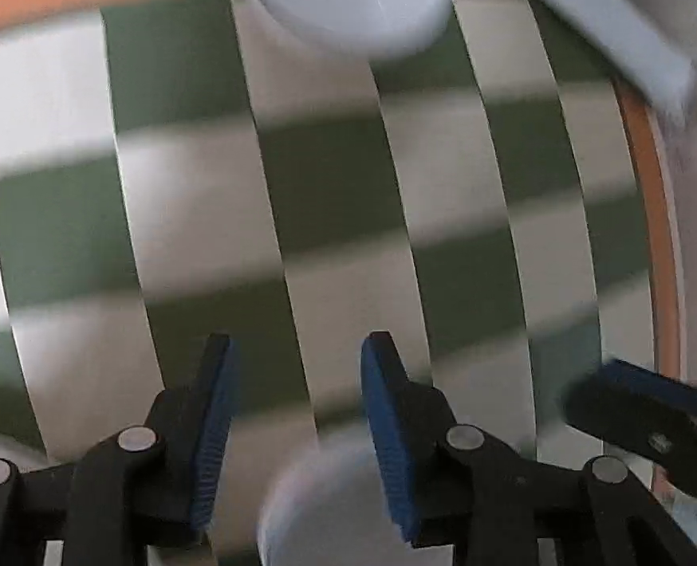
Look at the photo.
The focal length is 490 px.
From this vantage point, how far off is the spot at pixel (75, 106) (mm)? Number only. 221
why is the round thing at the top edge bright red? it isn't red, it's whitish.
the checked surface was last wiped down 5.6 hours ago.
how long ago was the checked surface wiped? 5.6 hours ago
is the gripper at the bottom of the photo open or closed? it's open, with a gap between its fingers.
dist the spot at pixel (42, 108) to the checked tablecloth at (196, 186) (mm)? Number only. 99
I'd like the distance from the camera to the spot at pixel (41, 65). In mm, please. Number only. 212
For this image, determine the depth of the checked tablecloth at (196, 186). In mm, please. Number only. 246
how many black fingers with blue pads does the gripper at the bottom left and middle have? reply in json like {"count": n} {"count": 2}
